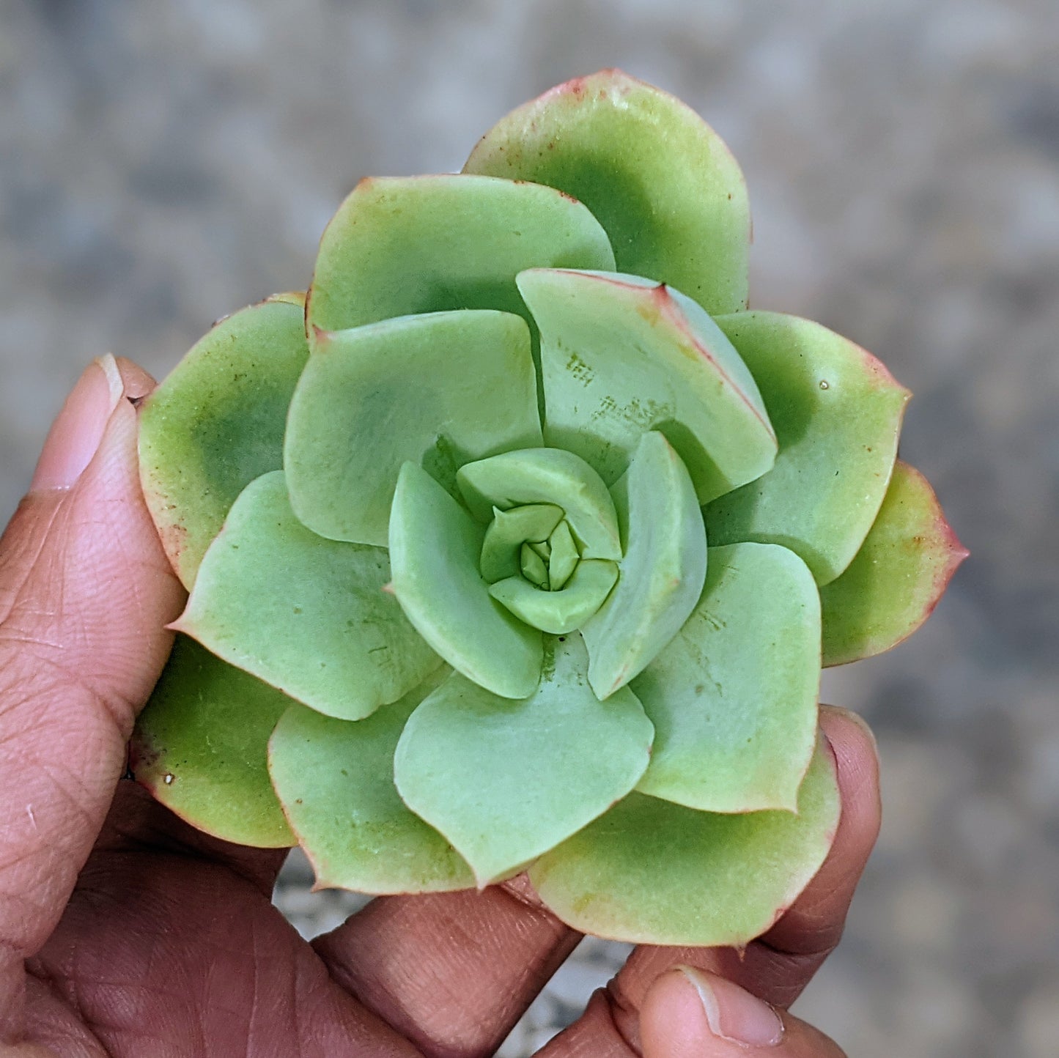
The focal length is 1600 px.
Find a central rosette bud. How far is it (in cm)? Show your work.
Pixel: (545, 535)
Opposite edges: (514, 452), (580, 626)
Size in the image = √((580 − 514)² + (626 − 452)²) = 186 px
Actual size ≈ 2.0 cm
Depth = focal length × actual size / size in the image = 1600 × 2.0 / 186 = 17.2 cm
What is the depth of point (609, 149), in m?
0.18
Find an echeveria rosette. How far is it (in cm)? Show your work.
Pixel: (532, 541)
Opposite edges: (462, 884), (627, 78)
Size in the image = √((627 − 462)² + (884 − 78)²) = 823 px
Actual size ≈ 8.8 cm
Depth = focal length × actual size / size in the image = 1600 × 8.8 / 823 = 17.1 cm
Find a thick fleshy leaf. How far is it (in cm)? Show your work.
Pixel: (444, 247)
Opposite edges: (314, 272), (596, 221)
Size in the image = √((596 − 314)² + (272 − 221)²) = 287 px
Actual size ≈ 3.0 cm
Depth = focal length × actual size / size in the image = 1600 × 3.0 / 287 = 16.7 cm
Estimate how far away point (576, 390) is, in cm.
17.3
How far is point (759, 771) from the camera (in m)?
0.16
